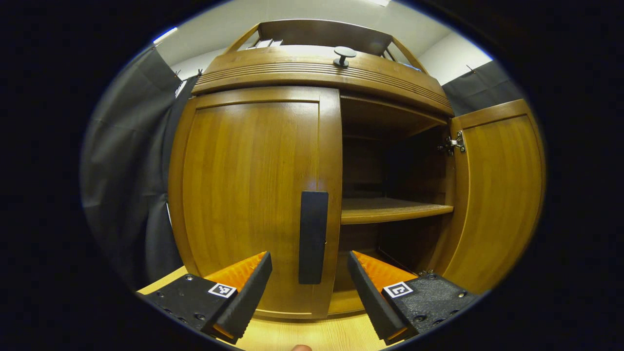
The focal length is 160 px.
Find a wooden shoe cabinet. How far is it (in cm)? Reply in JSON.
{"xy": [321, 73], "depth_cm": 20.1}
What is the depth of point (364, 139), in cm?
52.4
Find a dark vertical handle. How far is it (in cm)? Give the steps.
Position in the image: (313, 236)
Edge pixels: (299, 237), (326, 238)
Span in pixels = sqrt((326 - 299)^2 + (238 - 237)^2) = 27 px
Physical span: about 3.1 cm
Depth = focal length * physical span / span in pixels = 160 * 3.1 / 27 = 18.4 cm
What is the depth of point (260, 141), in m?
0.20
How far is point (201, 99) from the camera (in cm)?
18.8
